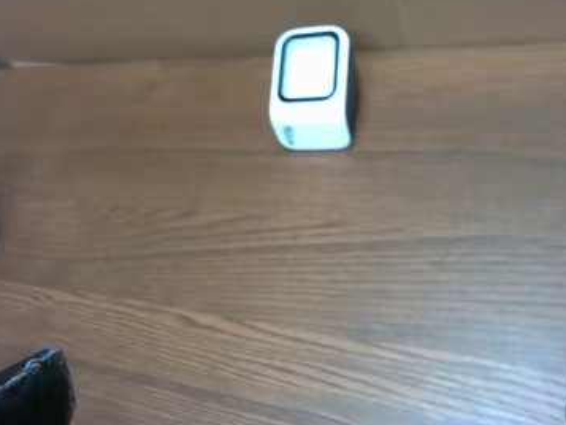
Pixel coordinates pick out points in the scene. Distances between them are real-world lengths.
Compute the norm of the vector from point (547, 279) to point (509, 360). 3.2 inches.
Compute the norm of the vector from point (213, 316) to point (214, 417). 4.0 inches.
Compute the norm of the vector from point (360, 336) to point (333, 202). 6.1 inches.
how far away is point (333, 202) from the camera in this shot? 22.5 inches.
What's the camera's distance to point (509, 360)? 17.0 inches.
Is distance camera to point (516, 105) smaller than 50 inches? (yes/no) Yes.
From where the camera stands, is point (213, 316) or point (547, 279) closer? Point (547, 279).
